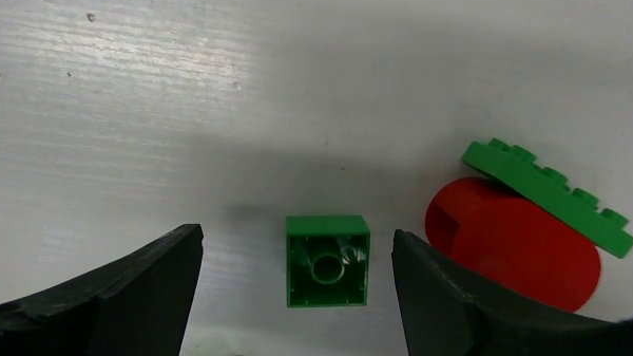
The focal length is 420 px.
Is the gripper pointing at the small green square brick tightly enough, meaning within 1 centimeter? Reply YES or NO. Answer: NO
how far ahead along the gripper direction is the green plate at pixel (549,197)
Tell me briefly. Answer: Still 0.9 centimeters.
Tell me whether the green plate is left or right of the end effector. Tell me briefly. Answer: Right!
